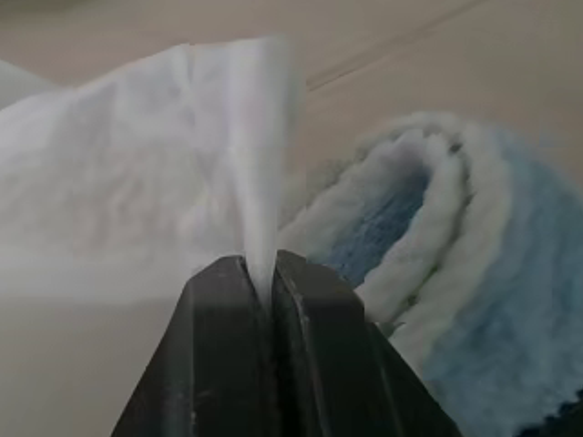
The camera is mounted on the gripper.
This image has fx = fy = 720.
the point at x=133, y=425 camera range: 66 millimeters
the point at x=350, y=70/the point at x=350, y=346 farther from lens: The point at x=350, y=70
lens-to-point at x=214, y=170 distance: 116 millimeters
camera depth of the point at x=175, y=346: 73 millimeters
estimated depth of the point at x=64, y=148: 128 millimeters
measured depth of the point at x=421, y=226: 108 millimeters
